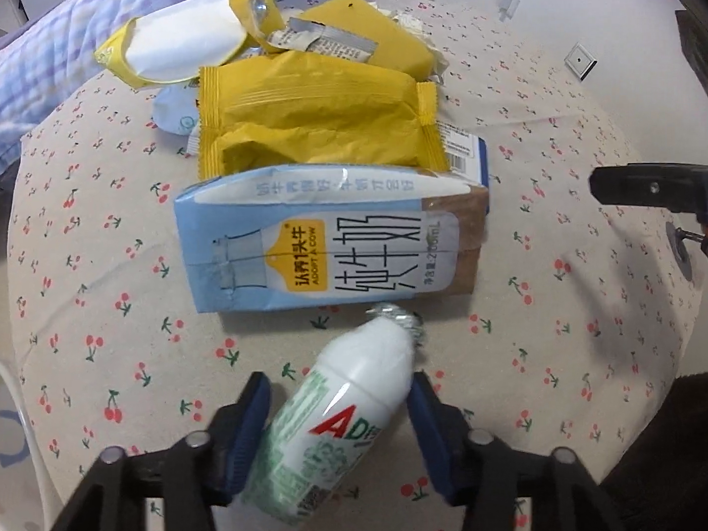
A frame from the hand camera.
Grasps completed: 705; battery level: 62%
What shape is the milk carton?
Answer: The milk carton is a rectangular box.
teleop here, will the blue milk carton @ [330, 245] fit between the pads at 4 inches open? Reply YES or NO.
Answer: YES.
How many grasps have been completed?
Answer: 705 grasps
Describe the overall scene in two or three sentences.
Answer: A table covered with a cherry-print cloth holds a blue milk carton, several yellow packages and a white bottle with a green label. Two dark gripper fingers are positioned around the bottle at the bottom of the view. A pale wall is visible at the upper right, and checked fabric at the upper left.
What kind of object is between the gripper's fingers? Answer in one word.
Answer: Bottle
